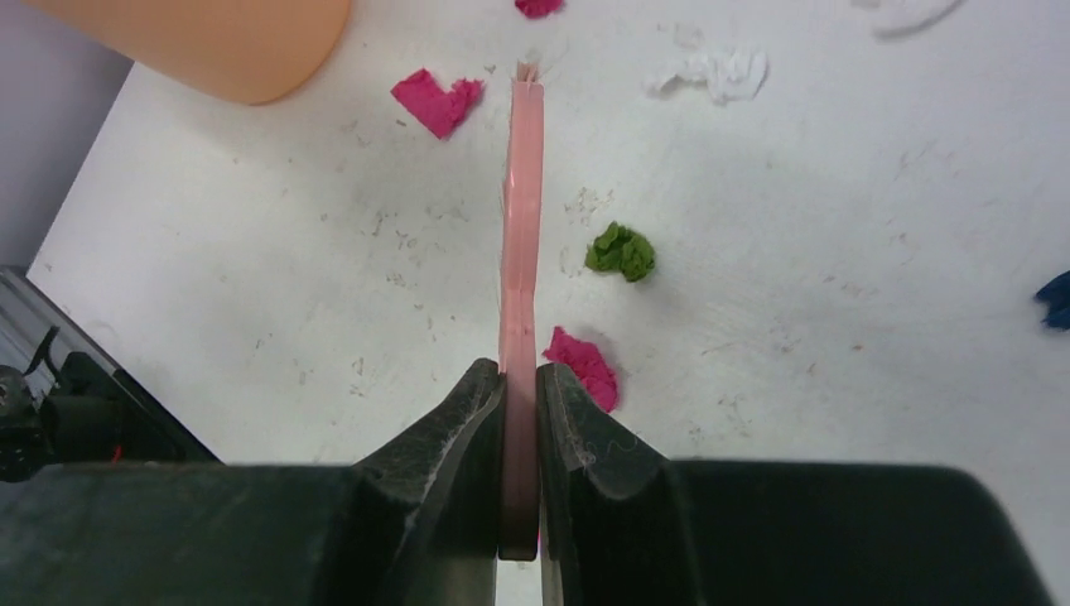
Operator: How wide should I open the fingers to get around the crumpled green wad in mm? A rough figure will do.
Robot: Roughly 45 millimeters.
